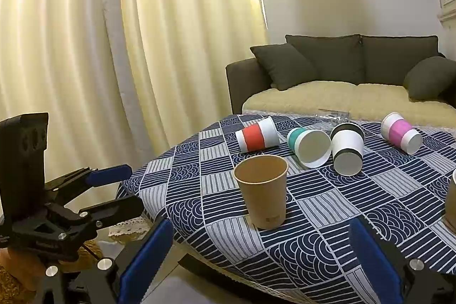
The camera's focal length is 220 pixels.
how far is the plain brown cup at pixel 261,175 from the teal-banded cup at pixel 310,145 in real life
144 millimeters
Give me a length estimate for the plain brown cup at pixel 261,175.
102 millimeters
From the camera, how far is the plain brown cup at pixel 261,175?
305 millimeters
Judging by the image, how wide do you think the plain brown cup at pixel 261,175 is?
55 millimeters
